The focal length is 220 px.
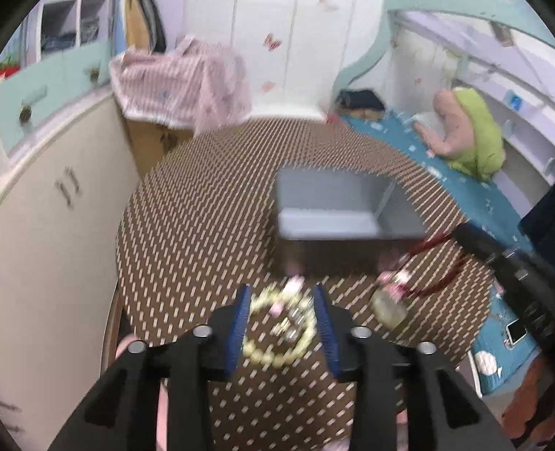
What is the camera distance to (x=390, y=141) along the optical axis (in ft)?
3.89

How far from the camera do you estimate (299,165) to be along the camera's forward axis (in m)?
0.36

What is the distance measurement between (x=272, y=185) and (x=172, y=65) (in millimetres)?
824

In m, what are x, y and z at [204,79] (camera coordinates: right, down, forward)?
(-0.297, -0.596, 0.734)

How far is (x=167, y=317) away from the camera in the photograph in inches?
7.01

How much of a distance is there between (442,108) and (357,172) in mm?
1573

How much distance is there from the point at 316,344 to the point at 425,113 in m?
1.80

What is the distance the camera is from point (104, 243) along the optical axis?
759 mm

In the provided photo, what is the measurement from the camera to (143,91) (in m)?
0.72

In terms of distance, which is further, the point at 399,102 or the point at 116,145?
the point at 399,102

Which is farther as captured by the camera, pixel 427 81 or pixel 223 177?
pixel 427 81

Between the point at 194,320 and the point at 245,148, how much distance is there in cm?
30.8

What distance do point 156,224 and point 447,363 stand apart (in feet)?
0.98

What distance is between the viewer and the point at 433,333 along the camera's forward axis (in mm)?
176

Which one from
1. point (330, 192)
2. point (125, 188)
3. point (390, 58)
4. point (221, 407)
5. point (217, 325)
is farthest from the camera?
point (390, 58)

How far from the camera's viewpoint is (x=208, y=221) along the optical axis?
0.862 ft

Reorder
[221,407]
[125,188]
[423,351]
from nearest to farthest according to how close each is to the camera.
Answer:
[423,351], [221,407], [125,188]

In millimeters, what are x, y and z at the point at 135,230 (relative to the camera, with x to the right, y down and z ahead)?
(-181, 5, 244)

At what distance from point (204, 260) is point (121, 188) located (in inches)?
38.68

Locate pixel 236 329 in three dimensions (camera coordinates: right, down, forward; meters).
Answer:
(-0.017, 0.042, 0.082)

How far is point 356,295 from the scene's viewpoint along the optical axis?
20.8 centimetres

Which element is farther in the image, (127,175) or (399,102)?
(399,102)

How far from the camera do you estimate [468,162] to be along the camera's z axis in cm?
102.6
